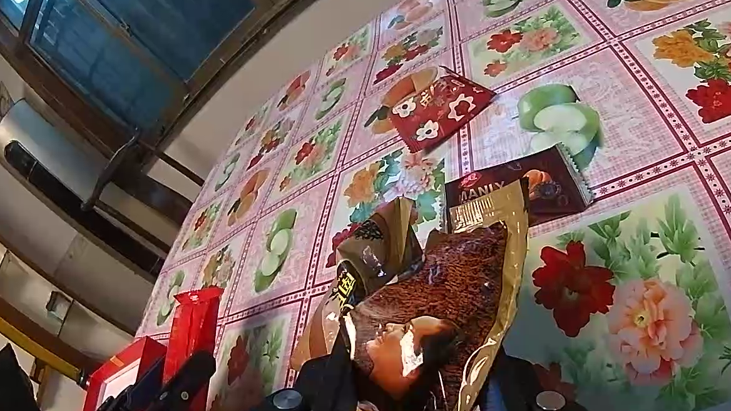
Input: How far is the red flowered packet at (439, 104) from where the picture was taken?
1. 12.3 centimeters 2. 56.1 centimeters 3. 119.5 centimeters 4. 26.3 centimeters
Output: 4.
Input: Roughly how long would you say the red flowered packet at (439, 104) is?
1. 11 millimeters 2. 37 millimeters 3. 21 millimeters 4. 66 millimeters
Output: 4.
